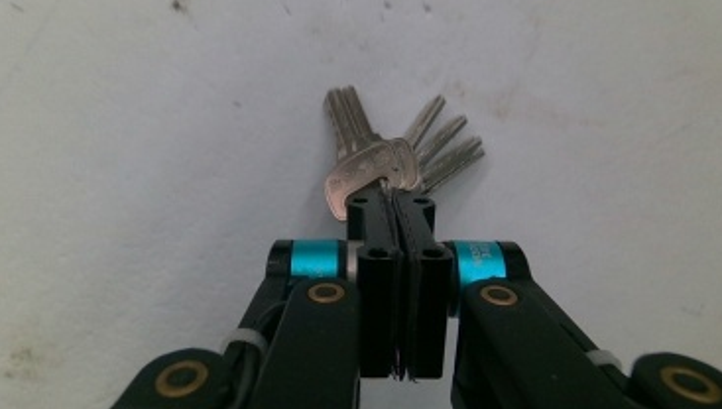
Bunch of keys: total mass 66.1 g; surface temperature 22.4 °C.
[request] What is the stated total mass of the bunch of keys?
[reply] The stated total mass of the bunch of keys is 66.1 g.
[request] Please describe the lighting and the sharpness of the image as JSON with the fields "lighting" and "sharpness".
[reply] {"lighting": "dim and diffuse", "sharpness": "slightly soft"}
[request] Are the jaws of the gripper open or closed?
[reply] Closed, or nearly so.
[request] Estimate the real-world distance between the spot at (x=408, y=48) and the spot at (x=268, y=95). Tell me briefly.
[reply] Going straight from the spot at (x=408, y=48) to the spot at (x=268, y=95) covers 0.05 m.
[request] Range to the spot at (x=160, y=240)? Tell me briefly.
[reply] The distance from the camera to the spot at (x=160, y=240) is 0.14 m.
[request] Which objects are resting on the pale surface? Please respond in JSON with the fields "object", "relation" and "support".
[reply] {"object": "bunch of metal keys", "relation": "on", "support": "pale surface"}
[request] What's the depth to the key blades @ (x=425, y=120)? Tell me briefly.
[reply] In camera coordinates, the key blades @ (x=425, y=120) has a depth of 0.15 m.
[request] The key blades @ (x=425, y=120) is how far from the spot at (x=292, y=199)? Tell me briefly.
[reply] The straight-line distance between the spot at (x=292, y=199) and the key blades @ (x=425, y=120) is 0.05 m.
